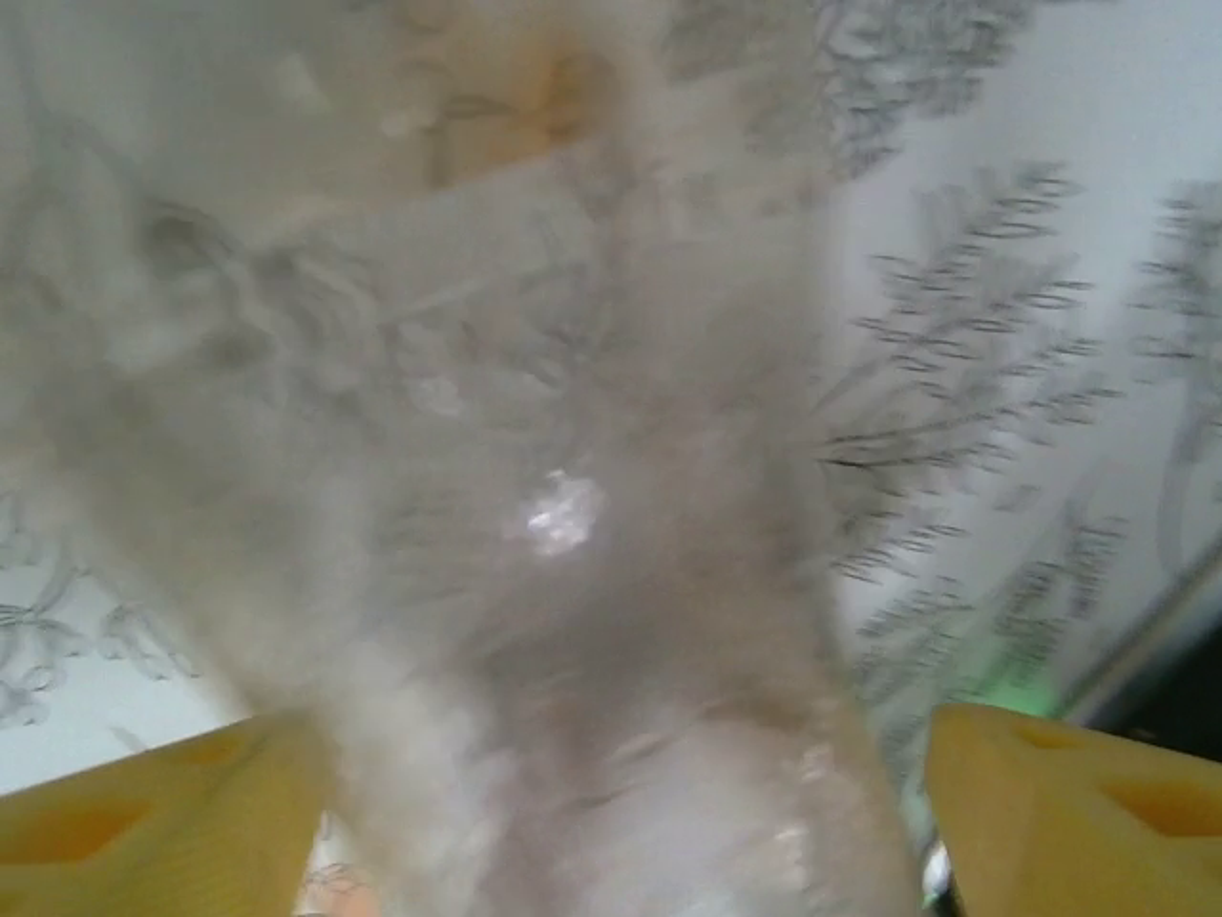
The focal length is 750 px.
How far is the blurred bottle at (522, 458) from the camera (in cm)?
9.7
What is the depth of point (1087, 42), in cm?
8.1
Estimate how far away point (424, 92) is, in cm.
7.8
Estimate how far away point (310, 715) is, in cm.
11.6
